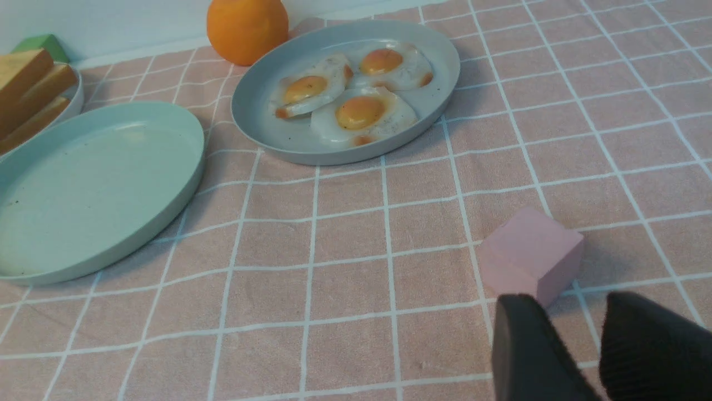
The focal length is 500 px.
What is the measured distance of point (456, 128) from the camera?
14.49 inches

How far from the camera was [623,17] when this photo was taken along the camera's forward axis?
42.9cm

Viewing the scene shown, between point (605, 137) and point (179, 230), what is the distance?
292 mm

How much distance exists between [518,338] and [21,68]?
1.700 ft

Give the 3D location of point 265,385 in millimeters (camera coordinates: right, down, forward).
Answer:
(-51, 89, 256)

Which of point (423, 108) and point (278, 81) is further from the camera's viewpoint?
point (278, 81)

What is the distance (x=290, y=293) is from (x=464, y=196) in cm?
12.4

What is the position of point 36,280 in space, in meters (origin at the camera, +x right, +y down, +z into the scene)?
(-0.208, 0.045, 0.319)

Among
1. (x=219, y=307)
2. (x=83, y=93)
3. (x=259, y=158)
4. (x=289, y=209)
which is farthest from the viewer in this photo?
(x=83, y=93)

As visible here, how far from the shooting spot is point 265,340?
10.74 inches

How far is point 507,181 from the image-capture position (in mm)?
323

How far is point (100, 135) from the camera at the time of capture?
44.6 centimetres

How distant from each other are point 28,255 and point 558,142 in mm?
373

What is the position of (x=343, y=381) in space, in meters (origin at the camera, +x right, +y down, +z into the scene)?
(-0.011, 0.084, 0.249)

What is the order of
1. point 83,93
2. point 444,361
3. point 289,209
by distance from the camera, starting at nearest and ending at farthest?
point 444,361 < point 289,209 < point 83,93

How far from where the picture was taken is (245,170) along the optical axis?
1.237 feet

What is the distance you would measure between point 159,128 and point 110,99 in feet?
0.329

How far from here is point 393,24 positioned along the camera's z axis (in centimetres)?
46.4

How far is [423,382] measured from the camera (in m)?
0.241

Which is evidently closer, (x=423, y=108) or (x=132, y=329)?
(x=132, y=329)

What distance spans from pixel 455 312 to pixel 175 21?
17.92 inches

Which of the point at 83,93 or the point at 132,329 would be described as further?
the point at 83,93

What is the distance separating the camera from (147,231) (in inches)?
13.24
